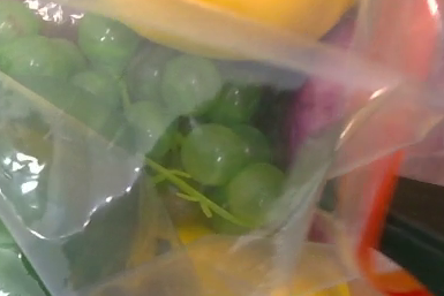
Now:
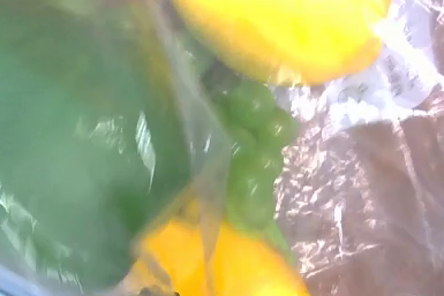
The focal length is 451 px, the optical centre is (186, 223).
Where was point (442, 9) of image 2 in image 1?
out of view
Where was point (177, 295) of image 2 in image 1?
moved
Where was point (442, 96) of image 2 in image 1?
out of view
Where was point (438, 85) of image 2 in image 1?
out of view
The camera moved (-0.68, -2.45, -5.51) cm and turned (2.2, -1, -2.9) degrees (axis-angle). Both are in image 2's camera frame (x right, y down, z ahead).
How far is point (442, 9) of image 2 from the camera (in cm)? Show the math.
Match in image 1: out of view, so can't triangulate
Depth ≈ 18.3 cm
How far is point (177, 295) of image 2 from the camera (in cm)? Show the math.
Match in image 1: it moved, so can't triangulate
Depth ≈ 13.5 cm
